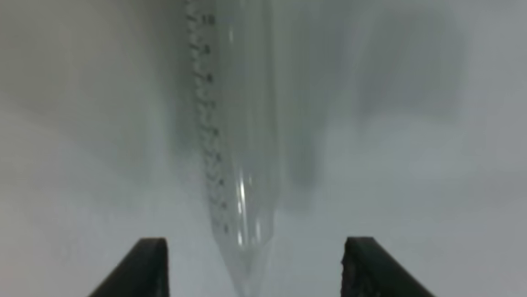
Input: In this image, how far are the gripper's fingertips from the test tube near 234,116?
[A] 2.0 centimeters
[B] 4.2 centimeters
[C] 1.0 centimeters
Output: B
